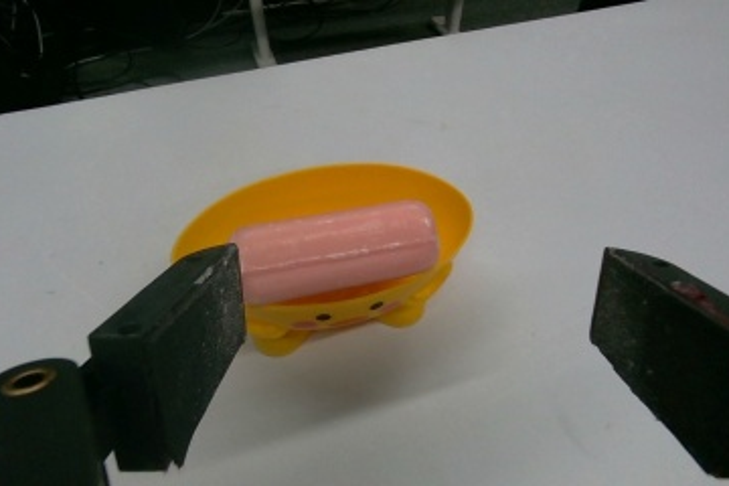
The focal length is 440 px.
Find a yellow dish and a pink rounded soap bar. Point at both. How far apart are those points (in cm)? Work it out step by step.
Yellow dish: pixel (329, 187), depth ≈ 21.3 cm
Pink rounded soap bar: pixel (329, 252), depth ≈ 15.6 cm
Gap across the image ≈ 3.1 cm
Depth gap = 21.3 - 15.6 = 5.7 cm
Straight-line distance = √(gap across the image² + depth gap²) = √(3.1² + 5.7²) = 6.5 cm
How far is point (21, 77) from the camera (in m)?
1.405
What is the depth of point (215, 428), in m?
0.189
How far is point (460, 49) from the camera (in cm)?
39.2
